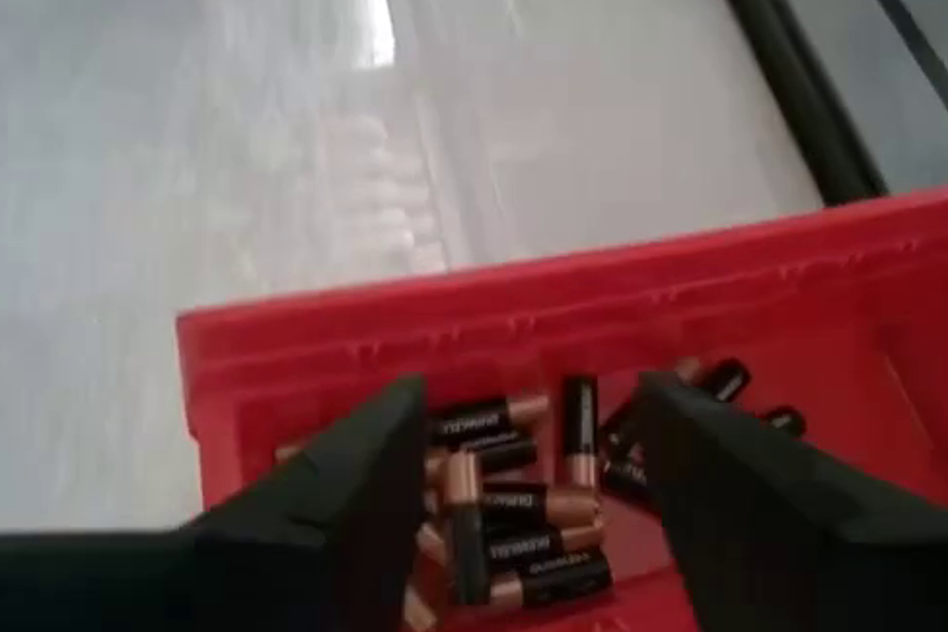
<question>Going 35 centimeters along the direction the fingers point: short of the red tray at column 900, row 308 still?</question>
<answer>No</answer>
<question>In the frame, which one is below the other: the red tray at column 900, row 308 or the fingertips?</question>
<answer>The fingertips</answer>
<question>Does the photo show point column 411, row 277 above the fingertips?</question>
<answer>Yes</answer>
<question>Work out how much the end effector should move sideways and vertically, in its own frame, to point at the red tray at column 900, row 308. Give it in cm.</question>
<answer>right by 17.4 / down by 4.4</answer>
